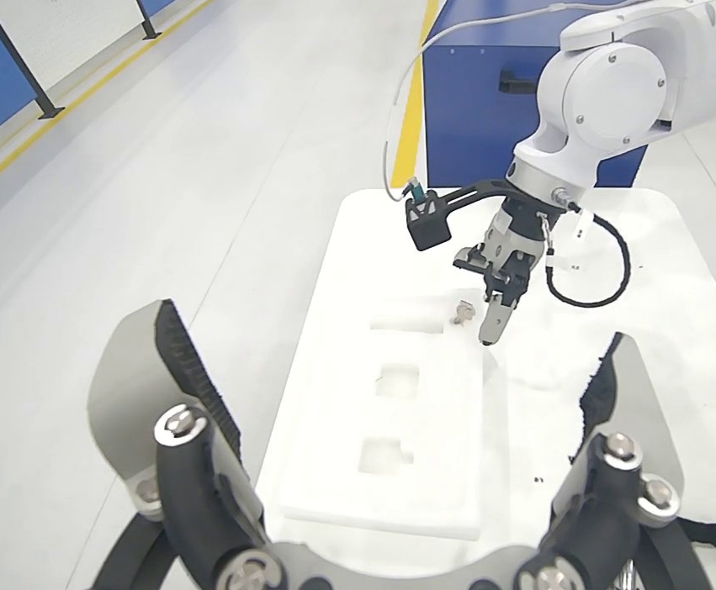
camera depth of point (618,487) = 0.07m.
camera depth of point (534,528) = 0.37m.
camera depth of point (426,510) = 0.36m.
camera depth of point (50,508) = 1.12m.
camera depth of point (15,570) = 1.02m.
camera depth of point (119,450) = 0.09m.
